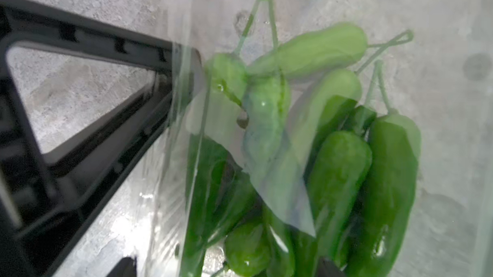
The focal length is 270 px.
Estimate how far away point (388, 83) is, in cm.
15.7
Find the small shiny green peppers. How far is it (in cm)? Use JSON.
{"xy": [342, 176], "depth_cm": 12.1}
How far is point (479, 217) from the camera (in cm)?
15.7
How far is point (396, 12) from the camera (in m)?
0.158
